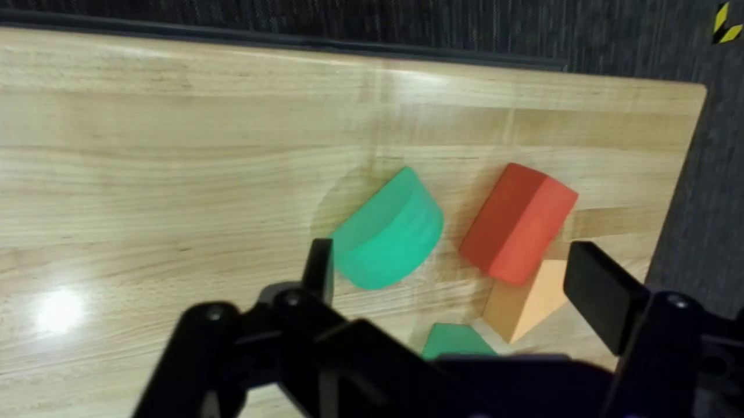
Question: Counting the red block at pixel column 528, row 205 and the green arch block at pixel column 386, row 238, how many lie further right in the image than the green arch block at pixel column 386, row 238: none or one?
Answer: one

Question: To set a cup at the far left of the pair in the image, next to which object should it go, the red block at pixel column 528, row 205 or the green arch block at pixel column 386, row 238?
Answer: the green arch block

